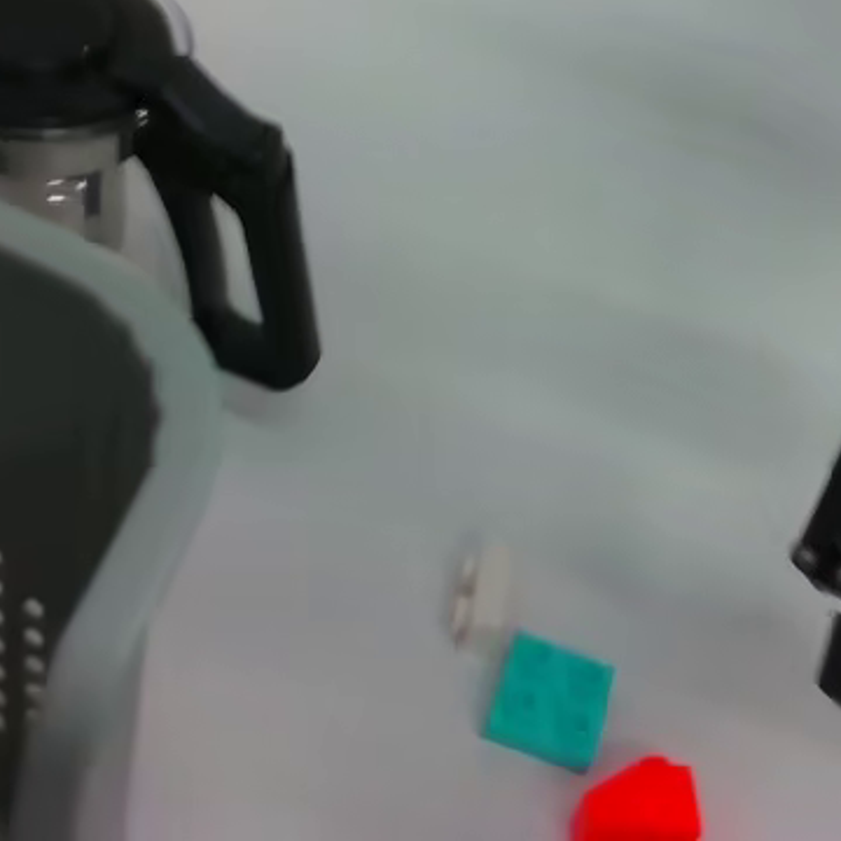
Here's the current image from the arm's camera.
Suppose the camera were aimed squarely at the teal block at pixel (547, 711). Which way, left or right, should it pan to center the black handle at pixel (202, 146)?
left
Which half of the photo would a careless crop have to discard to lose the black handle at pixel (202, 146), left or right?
left
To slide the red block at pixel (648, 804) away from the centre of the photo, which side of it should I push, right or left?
left
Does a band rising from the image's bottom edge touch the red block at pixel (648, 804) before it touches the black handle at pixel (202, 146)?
yes
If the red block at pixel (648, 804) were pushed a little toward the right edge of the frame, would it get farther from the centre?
yes
